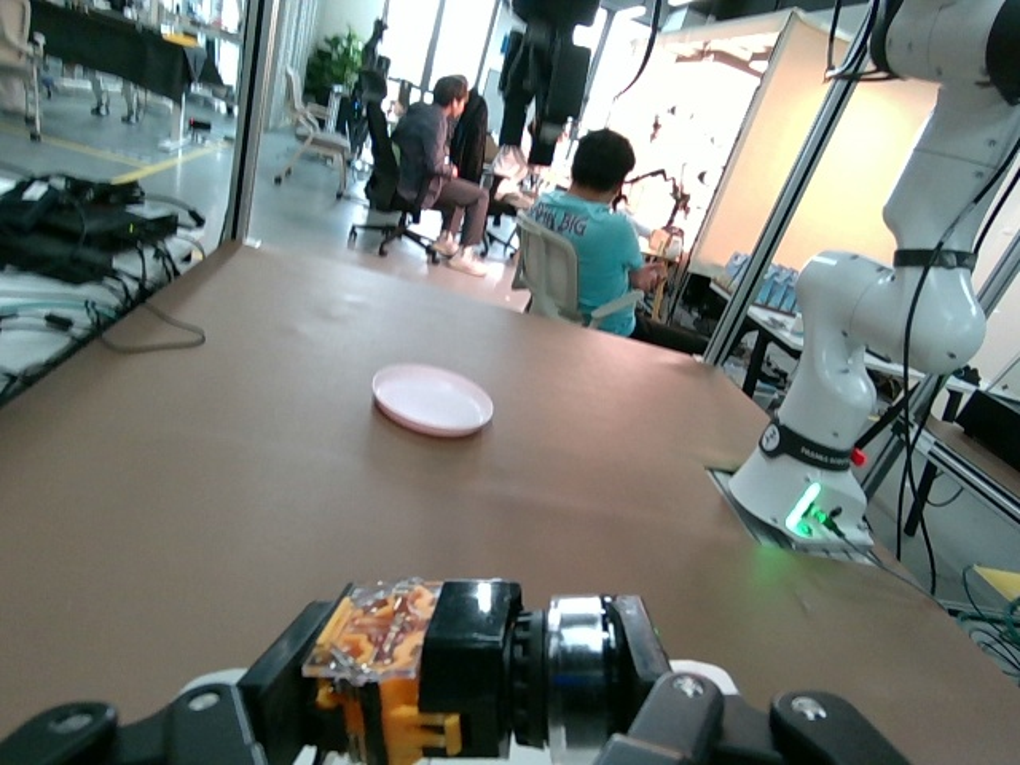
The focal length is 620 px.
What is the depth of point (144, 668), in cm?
45.8
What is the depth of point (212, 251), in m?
1.317
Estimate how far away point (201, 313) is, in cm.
102.4
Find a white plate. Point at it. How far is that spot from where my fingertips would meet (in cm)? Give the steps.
Where the fingertips would meet: pixel (476, 622), depth ≈ 16.4 cm
White plate: pixel (431, 399), depth ≈ 96.3 cm
Forward = object depth - fingertip depth = 96.3 - 16.4 = 79.9 cm
Right of the fingertips ≈ -12.0 cm
Down from the fingertips ≈ -4.7 cm
Distance = √(forward² + right² + down²) = √(79.9² + (-12.0)² + (-4.7)²) = 80.9 cm
